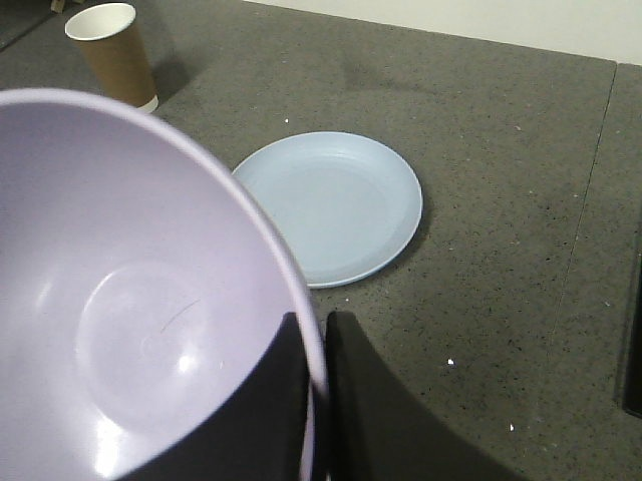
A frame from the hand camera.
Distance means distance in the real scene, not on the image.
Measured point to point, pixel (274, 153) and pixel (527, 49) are 41.7 cm apart.
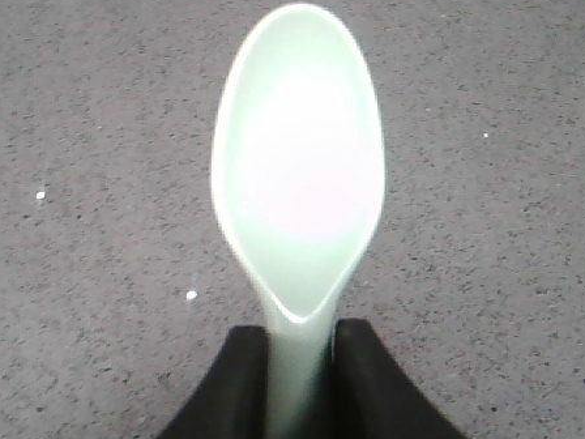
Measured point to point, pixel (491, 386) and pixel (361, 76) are 29.1 cm apart.
